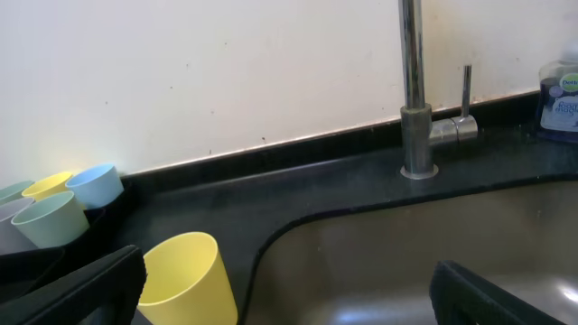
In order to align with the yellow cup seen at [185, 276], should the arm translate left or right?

left

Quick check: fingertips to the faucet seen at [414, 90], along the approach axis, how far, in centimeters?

28.5 cm

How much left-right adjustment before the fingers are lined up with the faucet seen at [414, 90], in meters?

right: 0.146 m

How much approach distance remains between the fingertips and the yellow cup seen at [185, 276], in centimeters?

11.7 cm

